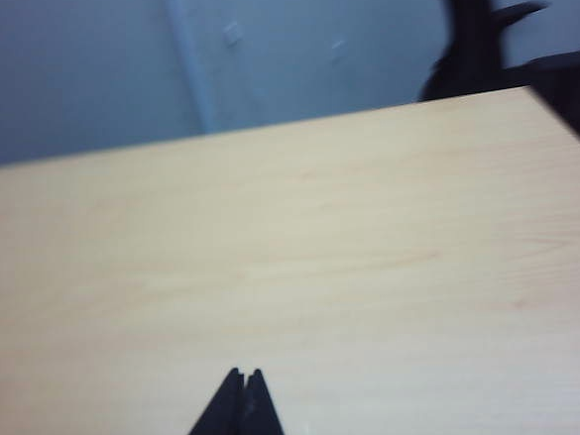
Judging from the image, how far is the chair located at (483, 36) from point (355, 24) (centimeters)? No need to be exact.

Roughly 67 cm.

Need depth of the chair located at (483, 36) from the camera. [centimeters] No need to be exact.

It's roughly 136 cm from the lens.

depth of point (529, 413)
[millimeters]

That's 302 mm.

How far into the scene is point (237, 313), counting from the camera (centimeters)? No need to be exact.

Depth: 43 cm.

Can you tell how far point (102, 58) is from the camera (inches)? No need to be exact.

Somewhere near 76 in.

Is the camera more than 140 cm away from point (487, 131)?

no

